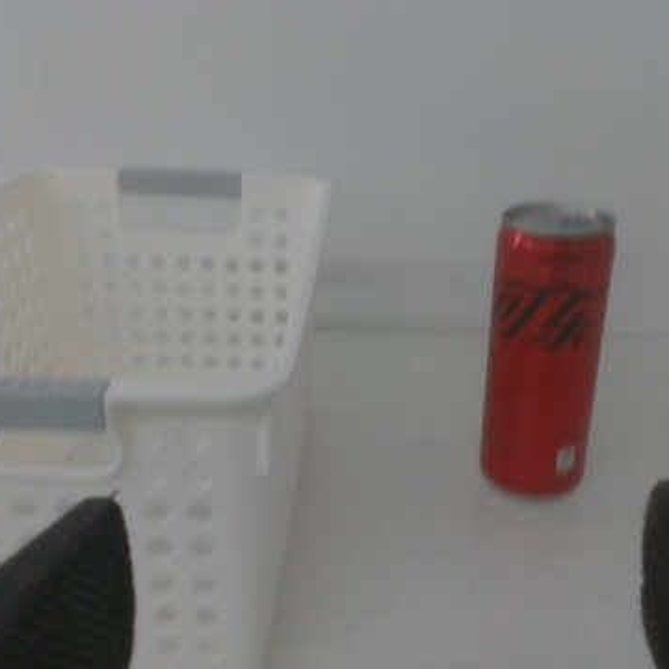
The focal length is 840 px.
From the wrist camera's view, on which side of the gripper, right or left, could another object sit while sharing the dustbin's side?
Answer:
left
If only the left half of the picture were kept, would the dustbin be cropped out?
Answer:
no
